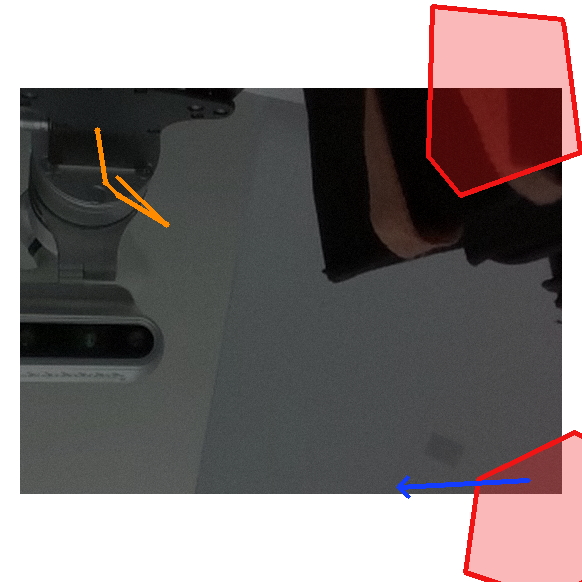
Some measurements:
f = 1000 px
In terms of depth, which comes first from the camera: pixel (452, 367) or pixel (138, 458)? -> pixel (452, 367)
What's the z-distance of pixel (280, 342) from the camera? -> 85.4 cm
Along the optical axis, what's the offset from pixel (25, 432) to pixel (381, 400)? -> -89.3 cm
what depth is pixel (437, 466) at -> 85.5 cm
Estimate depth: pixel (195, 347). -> 182.7 cm
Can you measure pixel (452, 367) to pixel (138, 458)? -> 102.5 cm
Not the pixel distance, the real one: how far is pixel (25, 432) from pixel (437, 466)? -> 107.4 cm
